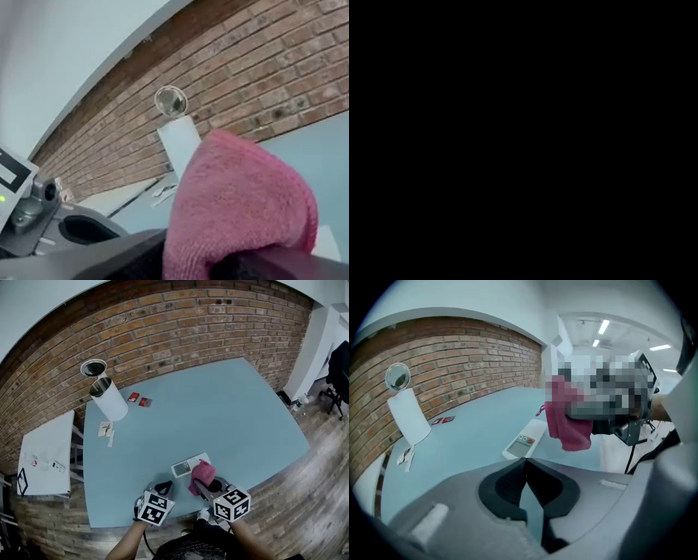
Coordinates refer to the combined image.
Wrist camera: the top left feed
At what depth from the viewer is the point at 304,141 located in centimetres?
45.9

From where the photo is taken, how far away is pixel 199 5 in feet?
2.245

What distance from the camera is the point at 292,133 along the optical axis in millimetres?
590

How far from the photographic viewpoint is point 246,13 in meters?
0.603

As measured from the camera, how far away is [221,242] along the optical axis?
0.076 m

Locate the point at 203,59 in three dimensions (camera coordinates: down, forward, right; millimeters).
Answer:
(-345, 739, 121)

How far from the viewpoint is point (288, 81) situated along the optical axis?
589mm

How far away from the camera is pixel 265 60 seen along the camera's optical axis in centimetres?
61.5

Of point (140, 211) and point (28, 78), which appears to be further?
point (28, 78)

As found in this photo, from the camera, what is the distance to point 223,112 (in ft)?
2.466

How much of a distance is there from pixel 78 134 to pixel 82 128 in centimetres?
8.6

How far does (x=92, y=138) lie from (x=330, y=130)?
1336 millimetres

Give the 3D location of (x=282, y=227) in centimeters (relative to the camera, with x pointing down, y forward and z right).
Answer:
(4.2, 7.4, 5.1)

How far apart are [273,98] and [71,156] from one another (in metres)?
1.597

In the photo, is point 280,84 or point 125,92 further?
point 125,92

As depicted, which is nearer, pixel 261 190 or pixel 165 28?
pixel 261 190

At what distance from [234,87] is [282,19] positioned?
32.1 cm

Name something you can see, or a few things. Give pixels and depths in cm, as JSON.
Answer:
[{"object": "cloth", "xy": [237, 200], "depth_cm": 8.4}]
